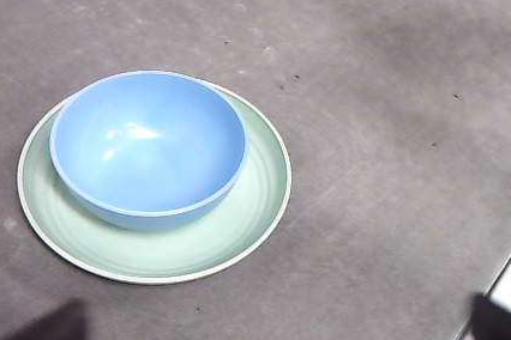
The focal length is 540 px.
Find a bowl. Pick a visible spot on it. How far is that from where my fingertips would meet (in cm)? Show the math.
Where the fingertips would meet: pixel (284, 310), depth ≈ 12.3 cm
Bowl: pixel (148, 145), depth ≈ 44.2 cm
Forward = object depth - fingertip depth = 44.2 - 12.3 = 31.9 cm
Right of the fingertips ≈ -10.8 cm
Down from the fingertips ≈ -5.8 cm
Straight-line distance = √(forward² + right² + down²) = √(31.9² + (-10.8)² + (-5.8)²) = 34.2 cm
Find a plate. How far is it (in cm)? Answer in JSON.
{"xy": [247, 217], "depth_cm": 41.7}
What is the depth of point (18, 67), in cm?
48.6
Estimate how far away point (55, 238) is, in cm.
37.8
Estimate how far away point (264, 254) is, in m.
0.41
